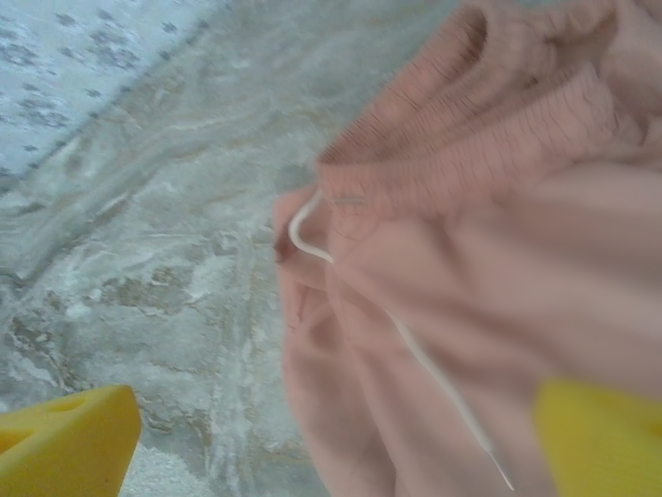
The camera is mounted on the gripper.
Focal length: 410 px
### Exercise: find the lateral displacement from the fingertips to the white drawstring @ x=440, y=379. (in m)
Maybe 0.055 m right.

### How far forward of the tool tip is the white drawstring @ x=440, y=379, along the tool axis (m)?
Something like 0.091 m.

